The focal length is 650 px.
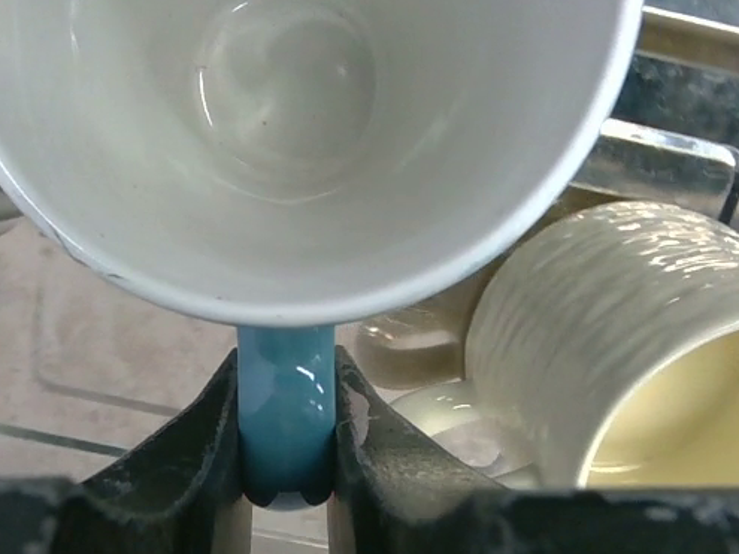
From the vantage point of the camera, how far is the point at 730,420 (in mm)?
228

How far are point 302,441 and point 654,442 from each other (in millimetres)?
186

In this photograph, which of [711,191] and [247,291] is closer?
[247,291]

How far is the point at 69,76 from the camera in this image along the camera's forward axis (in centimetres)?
9.8

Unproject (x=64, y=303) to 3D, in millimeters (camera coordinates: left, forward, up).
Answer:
(106, 214, -9)

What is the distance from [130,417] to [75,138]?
0.523ft

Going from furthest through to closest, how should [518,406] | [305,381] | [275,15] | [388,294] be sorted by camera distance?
[518,406] > [275,15] > [305,381] > [388,294]

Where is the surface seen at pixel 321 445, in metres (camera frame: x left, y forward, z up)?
(0.007, 0.090, -0.024)

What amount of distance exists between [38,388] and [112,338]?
3.6cm

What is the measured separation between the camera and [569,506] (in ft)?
0.115

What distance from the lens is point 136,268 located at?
3.07 inches

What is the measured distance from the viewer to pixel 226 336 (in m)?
0.222

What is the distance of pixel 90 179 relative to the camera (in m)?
0.090

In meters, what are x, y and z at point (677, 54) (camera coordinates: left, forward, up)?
(-0.093, 0.208, 0.068)

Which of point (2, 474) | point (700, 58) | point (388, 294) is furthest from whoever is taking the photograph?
point (2, 474)

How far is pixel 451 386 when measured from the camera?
234mm

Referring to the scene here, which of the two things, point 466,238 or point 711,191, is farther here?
point 711,191

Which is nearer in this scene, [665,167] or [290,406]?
[290,406]

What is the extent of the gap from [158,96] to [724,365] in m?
0.205

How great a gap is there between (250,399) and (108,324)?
5.34 inches

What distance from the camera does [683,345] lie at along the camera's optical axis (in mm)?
142

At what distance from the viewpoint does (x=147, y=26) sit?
121 mm
